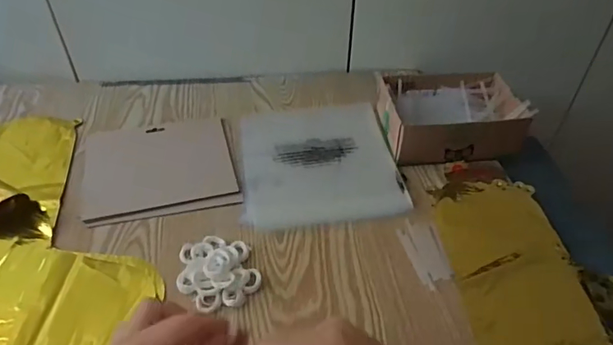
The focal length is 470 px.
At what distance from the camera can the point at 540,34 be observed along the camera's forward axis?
935 millimetres

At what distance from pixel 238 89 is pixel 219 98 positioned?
0.042m

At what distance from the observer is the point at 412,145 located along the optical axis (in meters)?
0.652

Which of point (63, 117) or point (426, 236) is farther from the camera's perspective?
point (63, 117)

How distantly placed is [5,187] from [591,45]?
98.1 centimetres

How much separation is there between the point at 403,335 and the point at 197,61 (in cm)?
57.6

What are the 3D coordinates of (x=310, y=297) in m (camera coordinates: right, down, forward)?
(0.004, 0.135, 0.511)

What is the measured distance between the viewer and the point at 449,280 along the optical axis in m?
0.526

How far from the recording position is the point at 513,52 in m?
0.987

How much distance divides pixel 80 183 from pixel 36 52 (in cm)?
60.8

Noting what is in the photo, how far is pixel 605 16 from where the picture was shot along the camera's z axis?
2.765 feet

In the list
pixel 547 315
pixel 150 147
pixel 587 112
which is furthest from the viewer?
pixel 587 112

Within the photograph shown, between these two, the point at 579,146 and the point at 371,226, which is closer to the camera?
the point at 371,226

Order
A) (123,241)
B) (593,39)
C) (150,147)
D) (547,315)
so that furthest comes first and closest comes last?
(593,39) → (150,147) → (123,241) → (547,315)

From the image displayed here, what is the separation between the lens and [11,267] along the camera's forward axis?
53.2cm

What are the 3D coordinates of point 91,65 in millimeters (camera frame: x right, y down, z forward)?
(-358, -179, 789)

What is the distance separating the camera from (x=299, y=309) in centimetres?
50.2

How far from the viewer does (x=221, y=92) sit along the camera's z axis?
2.612 feet

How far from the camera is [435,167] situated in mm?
669

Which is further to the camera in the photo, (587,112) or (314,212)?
(587,112)

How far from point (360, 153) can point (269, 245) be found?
0.198 meters

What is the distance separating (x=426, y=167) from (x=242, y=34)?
1.255 feet

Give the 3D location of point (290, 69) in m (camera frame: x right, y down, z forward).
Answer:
(-0.028, -0.181, 0.831)
